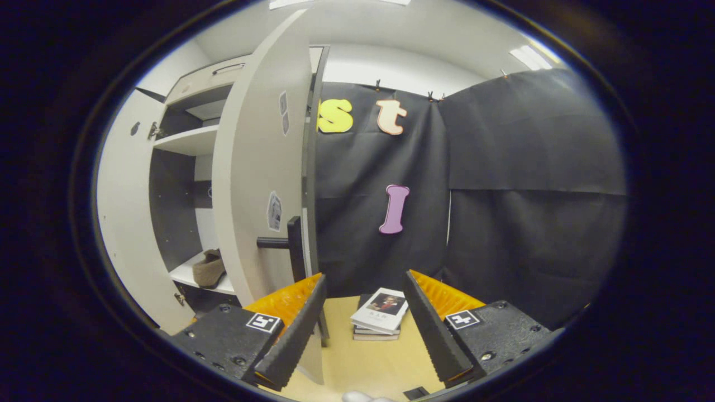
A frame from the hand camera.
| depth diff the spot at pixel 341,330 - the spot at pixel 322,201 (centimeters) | -35.2 |
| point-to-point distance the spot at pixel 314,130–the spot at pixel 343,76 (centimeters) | 97.6 |
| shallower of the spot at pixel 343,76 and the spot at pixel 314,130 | spot at pixel 314,130 |
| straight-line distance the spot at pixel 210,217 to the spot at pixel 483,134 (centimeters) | 137.1 |
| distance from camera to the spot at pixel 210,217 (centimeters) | 51.2 |
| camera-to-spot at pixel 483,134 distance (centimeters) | 73.1 |
